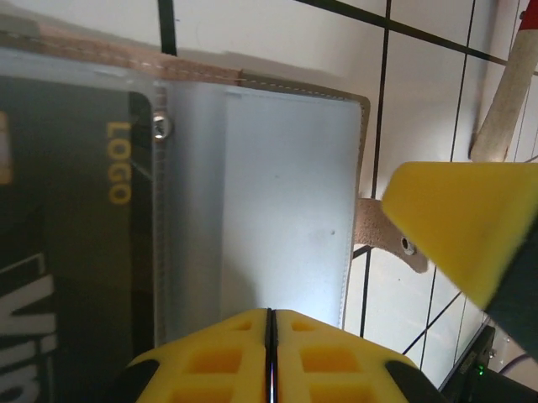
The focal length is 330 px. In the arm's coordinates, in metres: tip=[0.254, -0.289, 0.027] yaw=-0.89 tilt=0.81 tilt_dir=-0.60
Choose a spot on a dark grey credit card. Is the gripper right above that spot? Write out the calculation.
Dark grey credit card: pixel (77, 241)
Spot straight below the gripper: (253, 313)
Error right in the picture ≈ -0.044 m
Error up in the picture ≈ 0.035 m
Picture right, in the arm's axes = (cos(yaw), sin(yaw)) = (cos(-0.89), sin(-0.89)) = (0.629, -0.777)
Picture up, in the arm's axes = (-sin(yaw), cos(yaw)) = (0.777, 0.629)
Move = error right × picture right + error up × picture up = -0.044 × (0.629, -0.777) + 0.035 × (0.777, 0.629) = (0.000, 0.056) m
New position = tip + move = (0.254, -0.289) + (0.000, 0.056) = (0.254, -0.233) m
Length of the move = √(0.000² + 0.056²) = 0.056 m
Lined up (within 0.02 m)? 0.056 ≥ 0.02, so no
